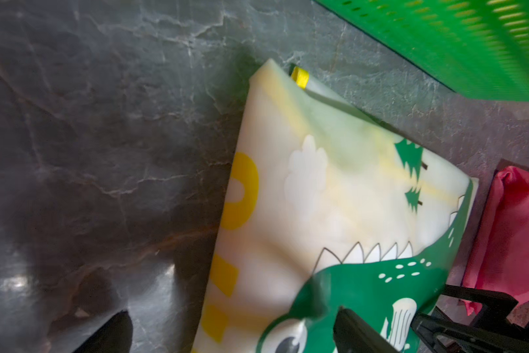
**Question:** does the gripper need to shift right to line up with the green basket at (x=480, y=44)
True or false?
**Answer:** True.

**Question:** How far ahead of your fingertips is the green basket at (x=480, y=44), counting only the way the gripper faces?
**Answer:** 8.2 cm.

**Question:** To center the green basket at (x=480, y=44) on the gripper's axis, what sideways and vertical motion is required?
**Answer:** 13.6 cm to the right, 10.3 cm up.

